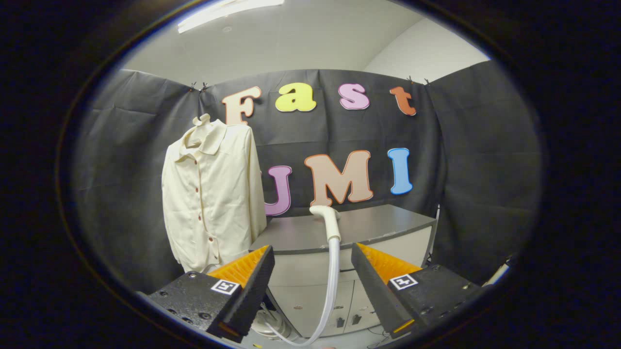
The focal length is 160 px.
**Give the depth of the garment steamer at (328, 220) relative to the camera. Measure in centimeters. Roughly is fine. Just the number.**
46

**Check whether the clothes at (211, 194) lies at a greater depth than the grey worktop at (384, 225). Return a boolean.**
false

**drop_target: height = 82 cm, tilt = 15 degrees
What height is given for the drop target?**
The drop target's height is given as 82 cm.

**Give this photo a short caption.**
Robot gripper facing colourful letters and hanging clothing

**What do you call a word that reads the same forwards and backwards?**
A palindrome

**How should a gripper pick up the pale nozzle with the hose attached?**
Grip it firmly by its handle and keep the hose free so it doesn't tug or snag.

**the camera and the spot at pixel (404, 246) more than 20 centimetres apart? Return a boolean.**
true

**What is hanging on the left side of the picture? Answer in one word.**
Shirt

